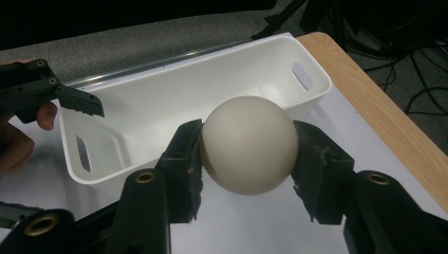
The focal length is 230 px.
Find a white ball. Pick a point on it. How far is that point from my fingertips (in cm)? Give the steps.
Where the fingertips would meet: pixel (241, 140), depth ~ 11.2 cm
White ball: pixel (249, 139), depth ~ 8.1 cm
Forward = object depth - fingertip depth = 8.1 - 11.2 = -3.1 cm
Right of the fingertips ~ 0.0 cm
Down from the fingertips ~ -0.2 cm
Distance = sqrt(forward**2 + right**2 + down**2) = sqrt((-3.1)**2 + 0.0**2 + (-0.2)**2) = 3.1 cm
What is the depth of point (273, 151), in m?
0.08
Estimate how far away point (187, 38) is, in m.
1.30
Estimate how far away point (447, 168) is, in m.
0.35
